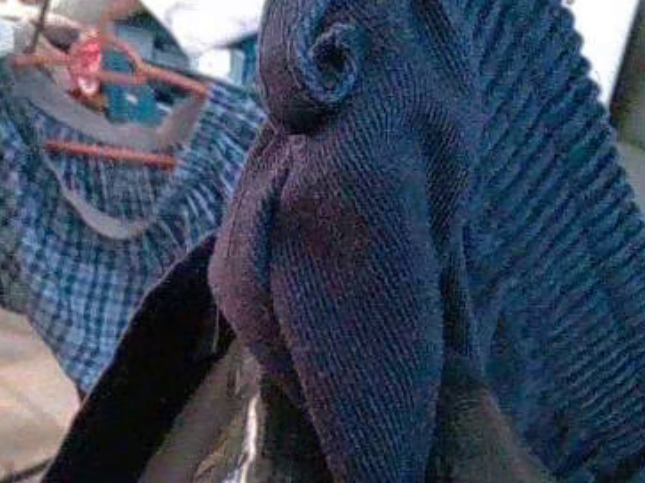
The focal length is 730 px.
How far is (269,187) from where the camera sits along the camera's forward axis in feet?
0.20

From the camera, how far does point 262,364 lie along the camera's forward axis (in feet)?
0.21

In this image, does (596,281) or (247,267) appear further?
(596,281)

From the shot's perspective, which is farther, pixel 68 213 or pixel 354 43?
pixel 68 213

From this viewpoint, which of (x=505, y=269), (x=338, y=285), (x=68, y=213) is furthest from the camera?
(x=68, y=213)

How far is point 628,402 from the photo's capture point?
0.11 metres

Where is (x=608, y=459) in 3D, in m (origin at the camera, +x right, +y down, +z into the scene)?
(0.046, 0.035, 0.112)

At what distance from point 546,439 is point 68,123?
2.166 ft

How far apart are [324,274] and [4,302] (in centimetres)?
74.1

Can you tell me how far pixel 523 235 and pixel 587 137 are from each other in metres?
0.02

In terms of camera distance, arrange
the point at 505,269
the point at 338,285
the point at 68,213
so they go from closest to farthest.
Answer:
1. the point at 338,285
2. the point at 505,269
3. the point at 68,213

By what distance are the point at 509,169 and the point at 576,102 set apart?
0.01 m

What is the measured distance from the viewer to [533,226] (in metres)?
0.10

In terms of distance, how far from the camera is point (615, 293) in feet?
0.36

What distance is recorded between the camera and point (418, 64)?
66 mm

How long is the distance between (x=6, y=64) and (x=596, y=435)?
69.2 cm

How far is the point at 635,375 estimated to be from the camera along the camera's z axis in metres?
0.11

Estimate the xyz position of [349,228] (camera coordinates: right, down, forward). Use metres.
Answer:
(0.002, -0.001, 0.058)

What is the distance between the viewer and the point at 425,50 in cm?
6.8

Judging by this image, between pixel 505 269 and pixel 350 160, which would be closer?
pixel 350 160

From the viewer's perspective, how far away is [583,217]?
106 millimetres

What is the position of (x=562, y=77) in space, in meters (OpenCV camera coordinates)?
(0.032, -0.022, 0.100)

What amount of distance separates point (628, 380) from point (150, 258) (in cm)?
60.8
